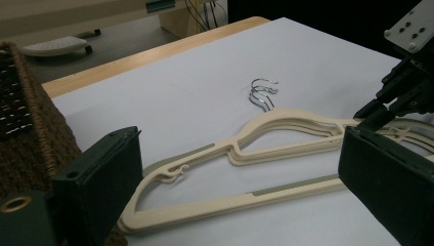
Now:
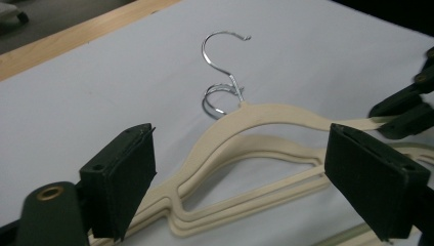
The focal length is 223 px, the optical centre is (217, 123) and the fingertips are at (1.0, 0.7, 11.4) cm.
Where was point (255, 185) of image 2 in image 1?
[286, 143]
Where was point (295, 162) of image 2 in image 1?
[313, 134]
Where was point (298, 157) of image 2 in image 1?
[315, 130]
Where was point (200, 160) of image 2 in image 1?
[250, 130]
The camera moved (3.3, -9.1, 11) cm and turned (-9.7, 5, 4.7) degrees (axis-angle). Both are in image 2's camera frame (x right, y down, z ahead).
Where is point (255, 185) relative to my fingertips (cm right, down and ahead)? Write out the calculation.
In image 1: (286, 143)
Lens distortion: small
With the camera's turn undone = (286, 143) rotated by (9.7, -5, -4.7) degrees = (265, 100)
Shift in y = 100 − 185 = -85 px
Pixels from centre = 100 − 123 = -23 px
Depth = (focal length × move down − pixels from centre × move ahead) ÷ shift = (223 × (-9.1) − (-23) × 11) ÷ (-85) = (-2029.3 − (-253)) ÷ (-85) = -1776.3 ÷ (-85) = 20.9 cm
Right of the camera = (x − centre x) × depth ÷ focal length = (255 − 217) × 20.9 ÷ 223 = 3.6 cm
Down from the camera = (y − centre y) × depth ÷ focal length = (185 − 123) × 20.9 ÷ 223 = 5.8 cm
From the fingertips = (right, down, depth) − fingertips = (3.6, 5.8, 20.9) − (1.0, 0.7, 11.4) = (2.6, 5.1, 9.5) cm
Between the fingers? no
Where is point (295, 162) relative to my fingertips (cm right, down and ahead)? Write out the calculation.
In image 1: (313, 134)
Lens distortion: small
With the camera's turn undone = (313, 134) rotated by (9.7, -5, -4.7) degrees = (290, 89)
Shift in y = 89 − 162 = -73 px
Pixels from centre = 89 − 123 = -34 px
Depth = (focal length × move down − pixels from centre × move ahead) ÷ shift = (223 × (-9.1) − (-34) × 11) ÷ (-73) = (-2029.3 − (-374)) ÷ (-73) = -1655.3 ÷ (-73) = 22.7 cm
Right of the camera = (x − centre x) × depth ÷ focal length = (295 − 217) × 22.7 ÷ 223 = 7.9 cm
Down from the camera = (y − centre y) × depth ÷ focal length = (162 − 123) × 22.7 ÷ 223 = 4.0 cm
From the fingertips = (right, down, depth) − fingertips = (7.9, 4.0, 22.7) − (1.0, 0.7, 11.4) = (6.9, 3.3, 11.3) cm
Between the fingers? no
